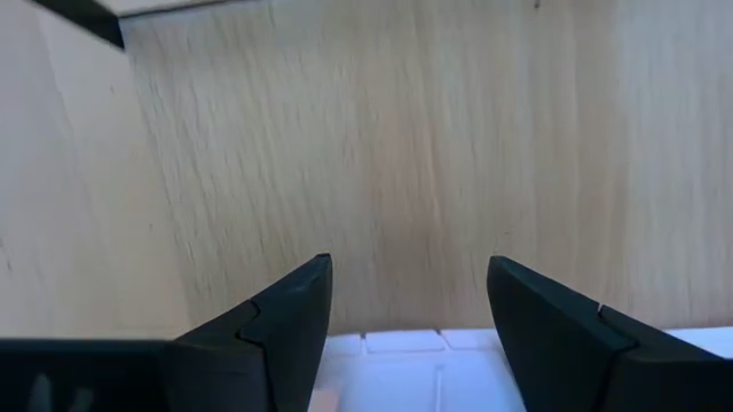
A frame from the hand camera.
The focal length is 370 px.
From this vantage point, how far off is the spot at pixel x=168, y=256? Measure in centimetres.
I'd estimate 26.1 cm.
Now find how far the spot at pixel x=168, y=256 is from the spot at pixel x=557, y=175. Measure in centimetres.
Around 28.2 cm, point to point.
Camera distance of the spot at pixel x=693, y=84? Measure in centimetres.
I'd say 25.3 cm.
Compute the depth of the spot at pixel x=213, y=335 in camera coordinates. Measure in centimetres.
About 6.0 cm from the camera.
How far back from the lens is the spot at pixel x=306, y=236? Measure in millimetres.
It's roughly 263 mm from the lens.
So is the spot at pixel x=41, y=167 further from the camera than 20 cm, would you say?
Yep.
